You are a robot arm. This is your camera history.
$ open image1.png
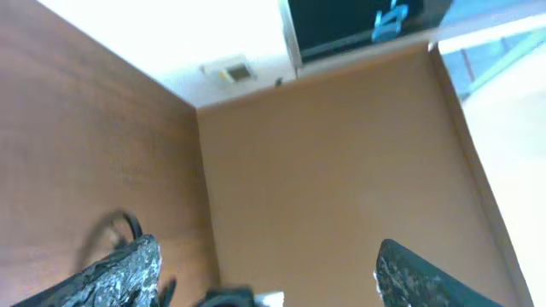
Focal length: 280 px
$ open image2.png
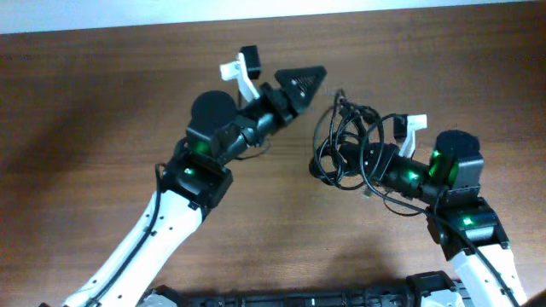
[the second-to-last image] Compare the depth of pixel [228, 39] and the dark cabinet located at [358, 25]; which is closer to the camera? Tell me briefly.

I'd say pixel [228, 39].

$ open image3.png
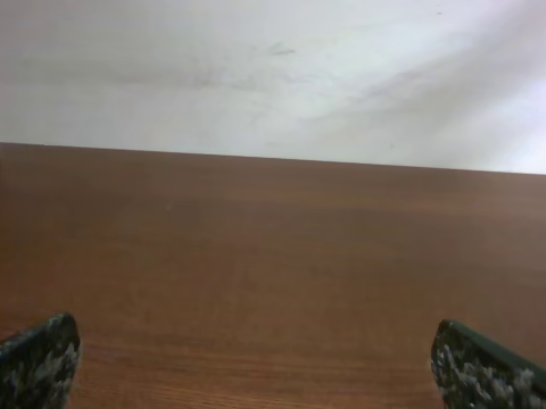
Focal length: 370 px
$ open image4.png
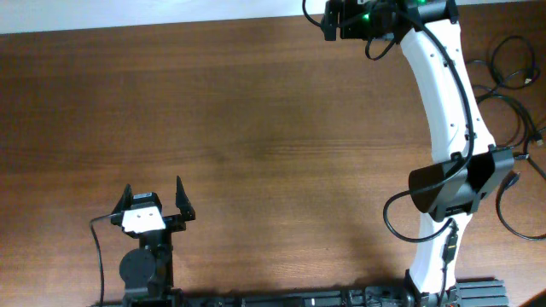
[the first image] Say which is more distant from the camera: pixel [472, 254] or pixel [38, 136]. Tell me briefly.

Pixel [472, 254].

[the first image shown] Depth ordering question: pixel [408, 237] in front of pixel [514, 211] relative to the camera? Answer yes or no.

Yes.

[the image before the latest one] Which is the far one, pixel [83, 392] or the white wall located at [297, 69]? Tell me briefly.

It's the white wall located at [297, 69].

